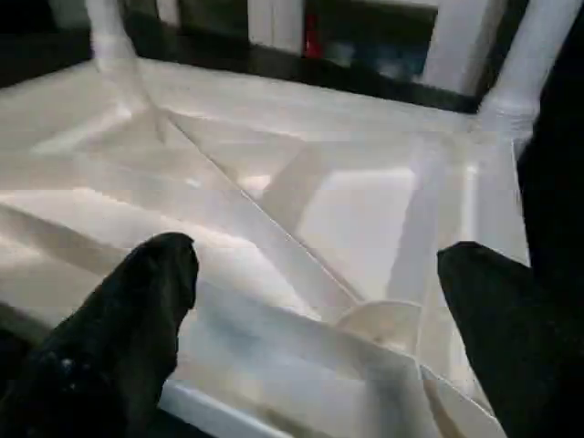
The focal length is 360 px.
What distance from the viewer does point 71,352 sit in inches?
2.26

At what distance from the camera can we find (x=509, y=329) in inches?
3.02

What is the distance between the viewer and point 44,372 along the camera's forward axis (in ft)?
0.180

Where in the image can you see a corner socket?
[383, 322]
